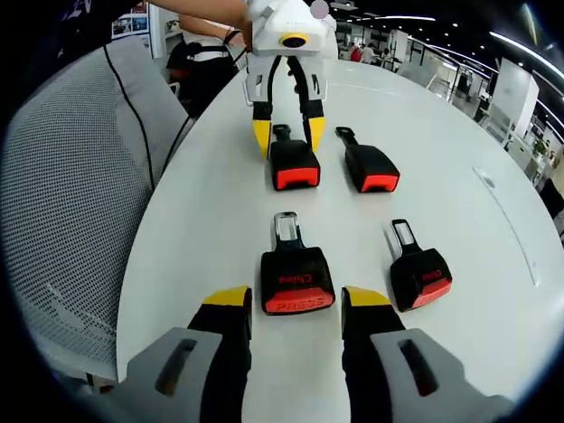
sensor-to-pixel (324, 368) distance ... 4.1 inches
foreground pick, pixel (275, 51) vs pixel (256, 317) ... Pixel (256, 317)
pixel (441, 168) depth estimate ... 10.4 inches
more distant of pixel (315, 344) / pixel (353, 265) ... Pixel (353, 265)
depth to pixel (296, 368) ... 4.1 inches
Distance (pixel (256, 317), pixel (353, 265)) ... 3.8 inches
